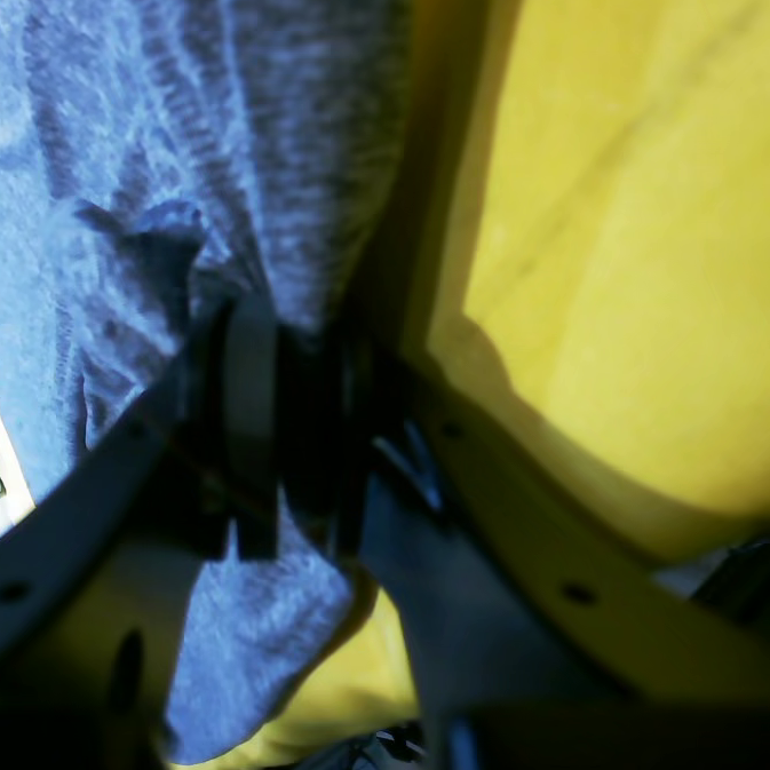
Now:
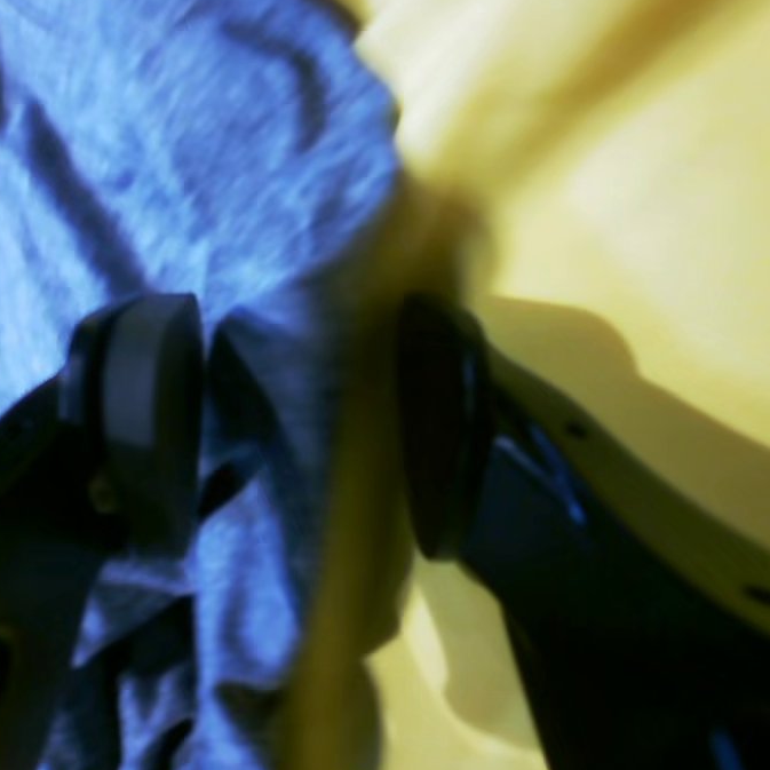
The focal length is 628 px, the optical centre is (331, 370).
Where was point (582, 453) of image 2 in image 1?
on the gripper
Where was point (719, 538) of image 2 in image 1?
on the gripper
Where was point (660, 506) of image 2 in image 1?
on the gripper
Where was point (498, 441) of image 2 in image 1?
on the gripper
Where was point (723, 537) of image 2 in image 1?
on the gripper
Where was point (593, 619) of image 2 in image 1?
on the gripper
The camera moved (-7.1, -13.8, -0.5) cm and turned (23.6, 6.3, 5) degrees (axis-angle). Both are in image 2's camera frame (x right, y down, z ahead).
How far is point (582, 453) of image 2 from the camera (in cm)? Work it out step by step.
Match in image 1: it moves with the camera, so can't triangulate
Depth by eye: about 7.3 cm
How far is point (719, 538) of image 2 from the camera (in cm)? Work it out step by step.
Match in image 1: it moves with the camera, so can't triangulate
Depth by eye: about 6.0 cm
